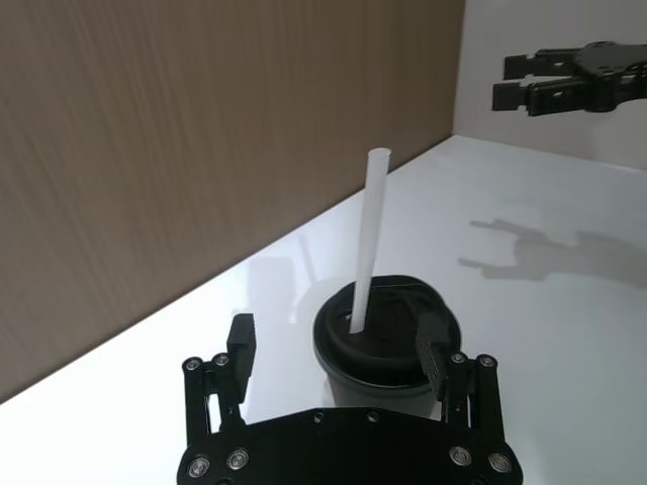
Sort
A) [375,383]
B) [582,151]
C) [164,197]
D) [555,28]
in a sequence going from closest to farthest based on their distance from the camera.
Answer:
1. [375,383]
2. [164,197]
3. [555,28]
4. [582,151]

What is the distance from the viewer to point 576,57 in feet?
0.944

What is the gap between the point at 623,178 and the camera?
652mm

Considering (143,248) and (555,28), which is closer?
(143,248)

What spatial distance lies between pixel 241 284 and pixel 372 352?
253 millimetres

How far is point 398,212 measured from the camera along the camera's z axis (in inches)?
22.39

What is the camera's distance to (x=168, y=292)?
0.427 m

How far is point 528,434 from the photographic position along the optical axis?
0.937 ft

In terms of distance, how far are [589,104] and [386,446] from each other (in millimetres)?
266

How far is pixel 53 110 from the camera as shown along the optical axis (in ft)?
0.960

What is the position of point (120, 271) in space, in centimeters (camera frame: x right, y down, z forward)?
(-19.2, 2.6, 37.7)

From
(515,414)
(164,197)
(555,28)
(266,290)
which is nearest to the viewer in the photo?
(515,414)

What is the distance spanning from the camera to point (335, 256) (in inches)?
18.98

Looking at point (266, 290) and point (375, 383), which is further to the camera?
point (266, 290)

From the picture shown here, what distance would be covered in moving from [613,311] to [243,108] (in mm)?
435

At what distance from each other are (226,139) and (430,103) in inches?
18.16

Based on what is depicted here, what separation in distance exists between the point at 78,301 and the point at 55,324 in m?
0.026

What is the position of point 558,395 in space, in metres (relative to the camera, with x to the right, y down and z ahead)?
(0.189, 0.121, 0.315)

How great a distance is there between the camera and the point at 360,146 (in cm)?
61.0

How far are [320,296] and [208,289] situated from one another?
0.125 m

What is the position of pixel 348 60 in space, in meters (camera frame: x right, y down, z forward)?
(0.034, -0.242, 0.520)

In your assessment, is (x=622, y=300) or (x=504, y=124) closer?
(x=622, y=300)

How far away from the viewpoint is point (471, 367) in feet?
0.497
